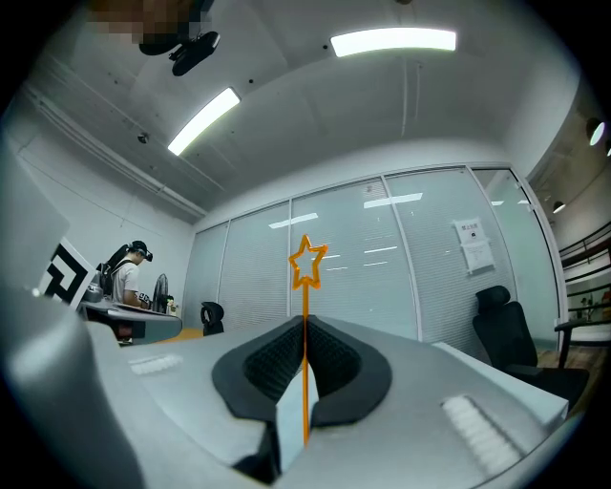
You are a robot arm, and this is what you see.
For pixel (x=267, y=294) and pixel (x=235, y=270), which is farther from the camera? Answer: pixel (x=235, y=270)
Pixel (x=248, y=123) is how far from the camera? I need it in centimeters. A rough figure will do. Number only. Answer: 191
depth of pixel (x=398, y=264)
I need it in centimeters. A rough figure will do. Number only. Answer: 109
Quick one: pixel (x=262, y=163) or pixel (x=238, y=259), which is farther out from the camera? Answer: pixel (x=262, y=163)
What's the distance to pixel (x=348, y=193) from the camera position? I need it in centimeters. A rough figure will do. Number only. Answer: 152
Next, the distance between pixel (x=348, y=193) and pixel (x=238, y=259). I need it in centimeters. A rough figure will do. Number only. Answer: 161
